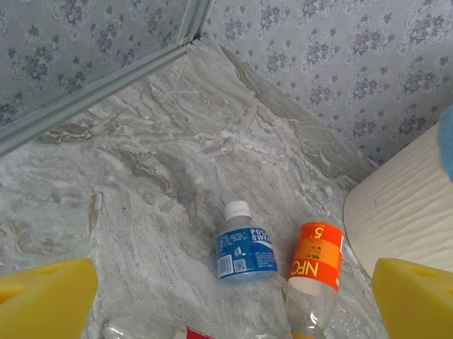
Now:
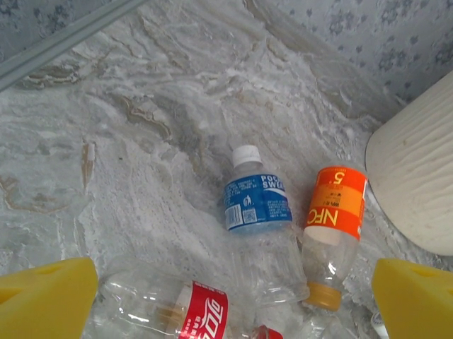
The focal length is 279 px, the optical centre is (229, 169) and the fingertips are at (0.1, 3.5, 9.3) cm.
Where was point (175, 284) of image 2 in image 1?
[169, 330]
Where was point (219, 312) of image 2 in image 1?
out of view
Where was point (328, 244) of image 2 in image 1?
[310, 294]
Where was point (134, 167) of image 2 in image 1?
[135, 217]
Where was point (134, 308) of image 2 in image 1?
out of view
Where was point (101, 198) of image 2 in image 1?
[104, 244]
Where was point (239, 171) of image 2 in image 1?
[231, 224]
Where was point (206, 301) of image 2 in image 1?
out of view
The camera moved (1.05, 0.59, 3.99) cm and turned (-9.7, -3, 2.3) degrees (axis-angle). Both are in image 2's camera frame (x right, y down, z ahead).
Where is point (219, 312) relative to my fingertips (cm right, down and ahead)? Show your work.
Match in image 1: out of view, so can't triangulate
Depth ≈ 21.0 cm
Right of the camera = (x − centre x) × depth / focal length = (219 − 229) × 21.0 / 279 = -0.8 cm
Down from the camera = (y − centre y) × depth / focal length = (312 − 169) × 21.0 / 279 = 10.8 cm
Offset = (right, down, depth) − fingertips = (-0.8, 10.8, 21.0) − (0.1, 3.5, 9.3) = (-0.9, 7.3, 11.7) cm
Between the fingers? no
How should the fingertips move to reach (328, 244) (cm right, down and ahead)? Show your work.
Match in image 1: (310, 294)
Lens distortion: small
With the camera's turn undone = (310, 294) rotated by (9.7, 3, -2.3) degrees = (325, 239)
Shift in y = 239 − 244 = -5 px, too small to triangulate
Depth ≈ 28.9 cm
Right of the camera = (x − centre x) × depth / focal length = (328 − 229) × 28.9 / 279 = 10.3 cm
Down from the camera = (y − centre y) × depth / focal length = (244 − 169) × 28.9 / 279 = 7.8 cm
Offset = (right, down, depth) − fingertips = (10.3, 7.8, 28.9) − (0.1, 3.5, 9.3) = (10.2, 4.3, 19.6) cm
Between the fingers? no
